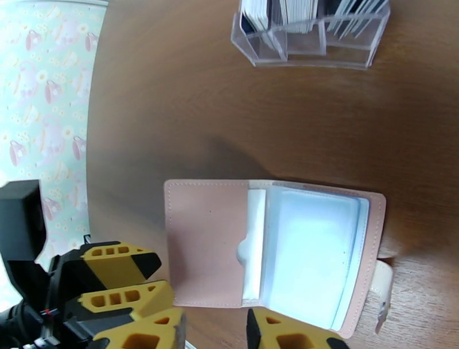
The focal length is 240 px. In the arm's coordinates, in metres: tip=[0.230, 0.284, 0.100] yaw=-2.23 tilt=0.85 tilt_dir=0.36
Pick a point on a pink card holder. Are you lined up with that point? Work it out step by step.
Pink card holder: pixel (287, 247)
Where the gripper would land if lowered vertically: (317, 254)
Offset right in the image: about -0.023 m
Offset up in the image: about 0.001 m
Image right, in the arm's axes = (cos(yaw), sin(yaw)) = (cos(-2.23), sin(-2.23)) = (-0.612, -0.790)
Image up, in the arm's axes = (-sin(yaw), cos(yaw)) = (0.790, -0.612)
Move = offset right * image right + offset up * image up = -0.023 * (-0.612, -0.790) + 0.001 * (0.790, -0.612) = (0.015, 0.018) m
Goal = tip + move = (0.230, 0.284) + (0.015, 0.018) = (0.245, 0.302) m
Distance to move = sqrt(0.015^2 + 0.018^2) = 0.023 m
Lined up (within 0.02 m)? 0.023 >= 0.02, so no
